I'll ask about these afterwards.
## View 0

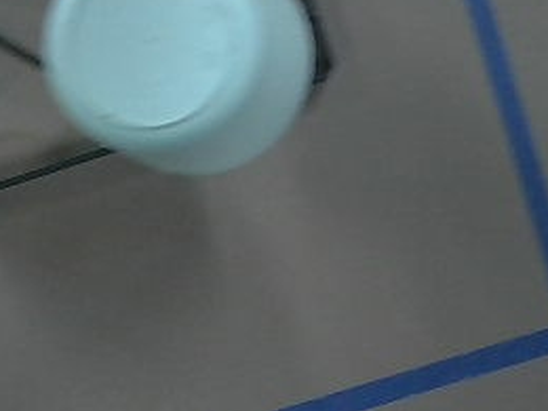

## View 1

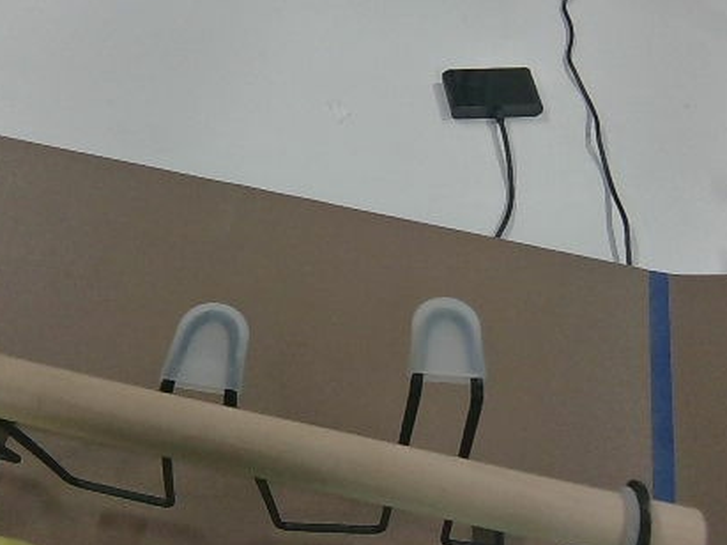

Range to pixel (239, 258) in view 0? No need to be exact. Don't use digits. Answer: Forty-one centimetres
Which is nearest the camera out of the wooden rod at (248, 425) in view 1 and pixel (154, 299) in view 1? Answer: The wooden rod at (248, 425) in view 1
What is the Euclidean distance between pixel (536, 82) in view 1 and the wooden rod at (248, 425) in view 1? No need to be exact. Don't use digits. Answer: Fifty-five centimetres
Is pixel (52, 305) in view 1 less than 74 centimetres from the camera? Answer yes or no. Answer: Yes
